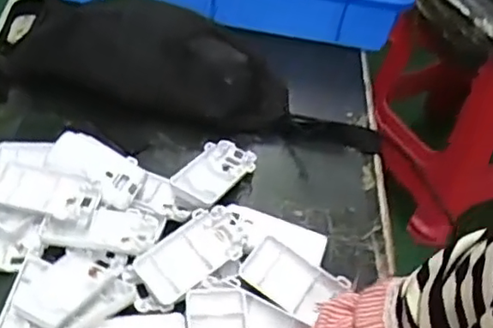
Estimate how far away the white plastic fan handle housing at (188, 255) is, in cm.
48.5
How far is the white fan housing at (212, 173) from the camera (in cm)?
55.5
